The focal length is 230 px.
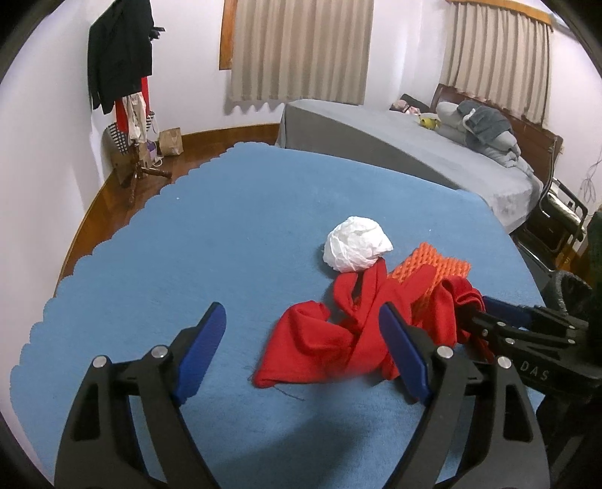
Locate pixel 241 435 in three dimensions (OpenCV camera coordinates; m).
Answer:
(-0.038, 0.116, 0.103)

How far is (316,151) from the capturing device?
1490 mm

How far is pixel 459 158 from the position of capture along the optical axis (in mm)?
891

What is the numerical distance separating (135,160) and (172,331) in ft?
5.329

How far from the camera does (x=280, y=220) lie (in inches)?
10.75

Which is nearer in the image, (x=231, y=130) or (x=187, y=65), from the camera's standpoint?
(x=187, y=65)

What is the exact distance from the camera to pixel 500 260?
250 millimetres

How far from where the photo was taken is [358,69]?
2.063 metres

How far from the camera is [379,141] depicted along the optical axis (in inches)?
37.84

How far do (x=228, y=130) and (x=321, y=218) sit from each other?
2.235 m

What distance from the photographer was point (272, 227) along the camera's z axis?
26.4 cm

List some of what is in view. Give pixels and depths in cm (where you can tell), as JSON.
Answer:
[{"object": "grey bed", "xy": [395, 146], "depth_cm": 89.0}, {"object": "blue cloth", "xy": [210, 240], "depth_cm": 23.8}, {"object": "dark coat", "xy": [116, 53]}]

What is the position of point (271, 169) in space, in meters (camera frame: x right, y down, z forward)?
(-0.055, -0.134, 0.387)

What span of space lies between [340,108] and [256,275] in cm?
171.3

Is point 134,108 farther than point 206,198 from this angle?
Yes

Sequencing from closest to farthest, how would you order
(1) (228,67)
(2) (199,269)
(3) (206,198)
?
(2) (199,269) → (3) (206,198) → (1) (228,67)

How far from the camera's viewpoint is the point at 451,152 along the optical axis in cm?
95.9

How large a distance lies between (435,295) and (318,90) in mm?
2627
